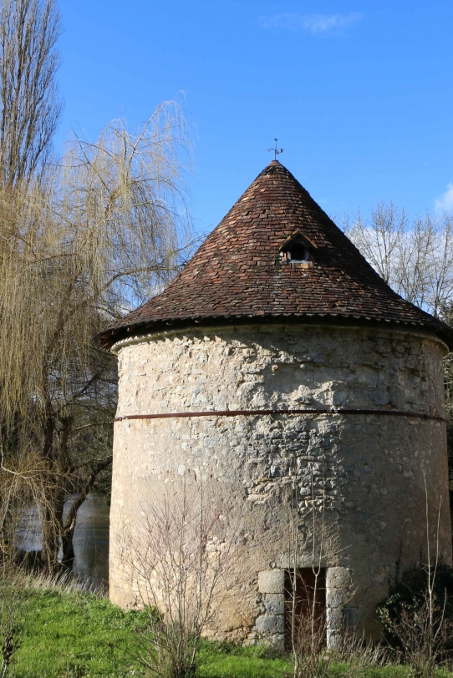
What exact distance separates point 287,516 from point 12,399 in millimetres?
5501

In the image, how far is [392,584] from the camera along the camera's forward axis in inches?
352

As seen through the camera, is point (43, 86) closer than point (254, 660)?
No

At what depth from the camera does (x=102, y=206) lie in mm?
13033

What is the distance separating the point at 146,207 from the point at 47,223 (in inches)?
71.5

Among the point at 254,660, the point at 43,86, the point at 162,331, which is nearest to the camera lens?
the point at 254,660

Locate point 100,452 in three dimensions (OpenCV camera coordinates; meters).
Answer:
(-2.83, 2.56, 16.46)

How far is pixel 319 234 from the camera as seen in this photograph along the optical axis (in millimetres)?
10433

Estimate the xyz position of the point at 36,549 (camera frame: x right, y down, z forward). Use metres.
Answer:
(-3.50, 3.88, 13.58)

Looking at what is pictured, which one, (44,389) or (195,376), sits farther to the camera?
(44,389)

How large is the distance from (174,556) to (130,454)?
5.24 feet

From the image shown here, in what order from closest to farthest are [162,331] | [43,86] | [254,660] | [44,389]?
[254,660], [162,331], [44,389], [43,86]

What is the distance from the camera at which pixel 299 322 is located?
8802 millimetres

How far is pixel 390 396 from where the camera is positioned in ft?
30.4

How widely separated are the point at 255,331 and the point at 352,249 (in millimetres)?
2782

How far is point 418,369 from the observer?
972cm

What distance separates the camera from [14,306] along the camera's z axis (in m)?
11.8

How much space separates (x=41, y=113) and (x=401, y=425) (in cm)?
1232

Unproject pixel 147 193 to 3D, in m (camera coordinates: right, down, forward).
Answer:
(-1.46, -2.71, 13.29)

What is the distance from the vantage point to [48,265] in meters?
12.3

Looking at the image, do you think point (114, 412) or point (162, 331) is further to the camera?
point (114, 412)

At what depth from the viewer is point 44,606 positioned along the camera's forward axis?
1004 cm

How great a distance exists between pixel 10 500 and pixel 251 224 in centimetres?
591
